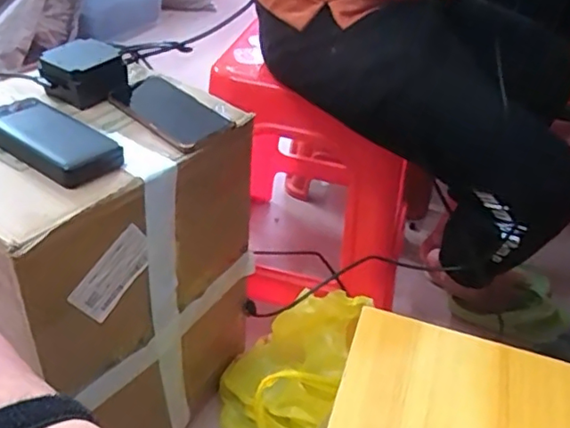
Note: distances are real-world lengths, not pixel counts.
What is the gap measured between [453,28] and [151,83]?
14.85 inches

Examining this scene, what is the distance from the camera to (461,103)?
0.688m

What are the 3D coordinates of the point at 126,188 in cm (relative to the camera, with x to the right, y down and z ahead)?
(-15.3, -2.5, 57.0)

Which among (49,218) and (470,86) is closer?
(49,218)

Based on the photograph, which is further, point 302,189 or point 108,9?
point 108,9

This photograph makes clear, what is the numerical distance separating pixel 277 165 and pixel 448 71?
0.610 m

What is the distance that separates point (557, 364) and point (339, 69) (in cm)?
43.1

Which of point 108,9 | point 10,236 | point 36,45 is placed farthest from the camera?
point 108,9

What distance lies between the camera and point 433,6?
68.8cm

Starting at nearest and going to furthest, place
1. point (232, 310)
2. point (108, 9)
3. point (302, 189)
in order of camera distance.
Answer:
1. point (232, 310)
2. point (302, 189)
3. point (108, 9)

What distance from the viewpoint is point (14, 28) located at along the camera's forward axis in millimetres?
1396

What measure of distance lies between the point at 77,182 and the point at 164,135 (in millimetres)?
123

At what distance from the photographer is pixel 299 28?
719mm

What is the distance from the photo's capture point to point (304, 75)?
2.470 ft

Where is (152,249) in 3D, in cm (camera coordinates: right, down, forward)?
(-14.5, 3.9, 64.6)

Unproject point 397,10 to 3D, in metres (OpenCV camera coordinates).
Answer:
(0.132, -0.238, 0.683)

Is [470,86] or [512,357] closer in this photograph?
[512,357]

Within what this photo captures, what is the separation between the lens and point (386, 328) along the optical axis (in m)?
0.429

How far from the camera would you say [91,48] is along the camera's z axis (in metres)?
0.694

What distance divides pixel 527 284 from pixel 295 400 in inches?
22.03

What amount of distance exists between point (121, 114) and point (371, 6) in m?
0.317

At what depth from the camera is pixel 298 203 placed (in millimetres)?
1341

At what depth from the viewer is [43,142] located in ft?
1.944
